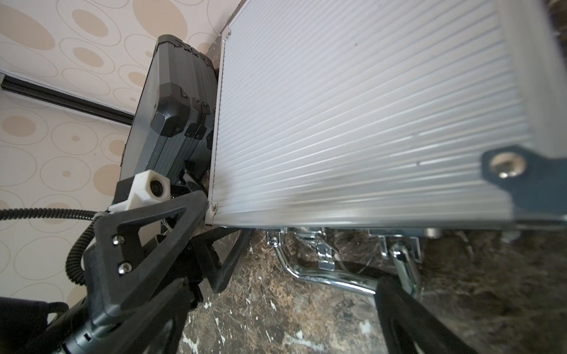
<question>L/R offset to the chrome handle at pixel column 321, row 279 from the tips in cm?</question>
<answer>Approximately 2.9 centimetres right.</answer>
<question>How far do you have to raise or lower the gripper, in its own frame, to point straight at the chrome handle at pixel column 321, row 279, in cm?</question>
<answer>It's 4.6 centimetres down in the gripper's frame.</answer>
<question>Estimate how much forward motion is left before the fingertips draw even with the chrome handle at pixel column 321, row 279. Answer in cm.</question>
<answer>About 4.0 centimetres.</answer>
